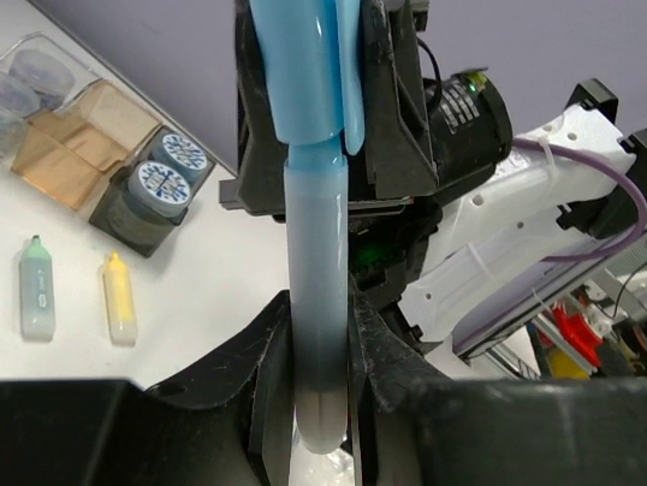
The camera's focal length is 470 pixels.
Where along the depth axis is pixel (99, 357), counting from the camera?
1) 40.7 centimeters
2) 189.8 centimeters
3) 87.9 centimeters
1

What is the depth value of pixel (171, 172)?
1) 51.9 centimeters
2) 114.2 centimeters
1

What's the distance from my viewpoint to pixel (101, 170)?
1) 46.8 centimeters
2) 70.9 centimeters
1

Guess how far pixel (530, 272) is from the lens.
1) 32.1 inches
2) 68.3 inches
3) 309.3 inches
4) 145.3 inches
1

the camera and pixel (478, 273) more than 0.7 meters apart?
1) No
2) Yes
1

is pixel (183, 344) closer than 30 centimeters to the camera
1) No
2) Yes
1

